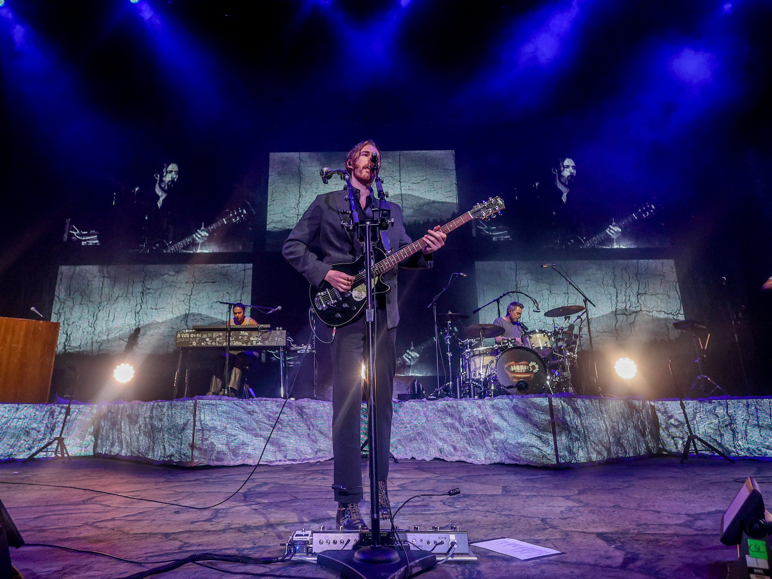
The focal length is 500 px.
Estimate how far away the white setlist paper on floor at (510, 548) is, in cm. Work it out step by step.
Edges: (472, 544), (560, 552)
Physical size ≈ 33.5 cm
Size in pixels = √((560 − 472)² + (552 − 544)²) = 88 px
Depth = focal length × physical size / size in pixels = 500 × 33.5 / 88 = 190.3 cm
